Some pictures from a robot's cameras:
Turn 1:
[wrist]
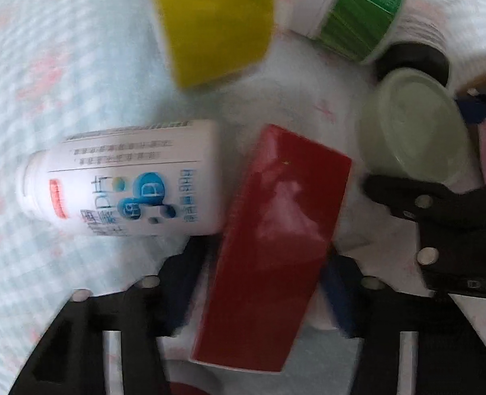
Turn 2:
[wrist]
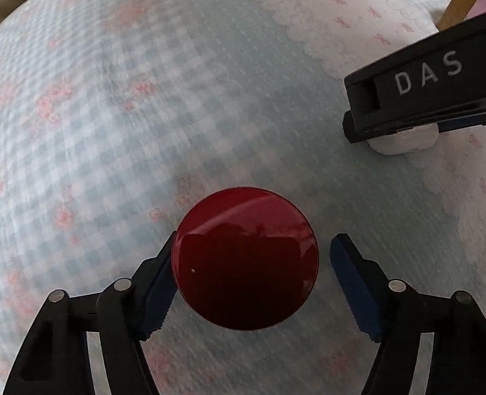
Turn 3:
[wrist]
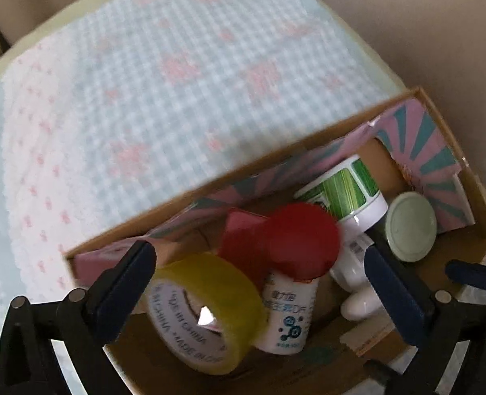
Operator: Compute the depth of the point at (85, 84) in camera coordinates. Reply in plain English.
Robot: I'd say 26.9 centimetres.
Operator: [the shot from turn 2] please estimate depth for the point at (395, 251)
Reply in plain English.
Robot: About 11.5 centimetres from the camera.
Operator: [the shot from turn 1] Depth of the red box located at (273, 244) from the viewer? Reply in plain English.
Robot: The depth is 9.1 centimetres.
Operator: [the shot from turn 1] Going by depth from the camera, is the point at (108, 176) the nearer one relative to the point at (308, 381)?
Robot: Yes
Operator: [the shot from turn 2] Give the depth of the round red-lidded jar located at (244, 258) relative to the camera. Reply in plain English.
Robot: 8.5 centimetres.
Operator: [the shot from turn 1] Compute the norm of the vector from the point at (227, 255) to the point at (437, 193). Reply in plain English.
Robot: About 8.9 centimetres, straight-line.
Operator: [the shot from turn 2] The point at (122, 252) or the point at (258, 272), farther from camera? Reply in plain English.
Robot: It's the point at (122, 252).
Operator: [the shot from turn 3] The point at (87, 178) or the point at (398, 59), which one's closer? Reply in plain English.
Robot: the point at (87, 178)
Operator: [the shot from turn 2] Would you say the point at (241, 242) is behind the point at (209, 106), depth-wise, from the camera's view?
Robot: No
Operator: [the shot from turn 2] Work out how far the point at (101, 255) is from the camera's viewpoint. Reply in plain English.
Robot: Maybe 11.5 centimetres.
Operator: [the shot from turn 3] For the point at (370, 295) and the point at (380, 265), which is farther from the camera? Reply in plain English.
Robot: It's the point at (370, 295).
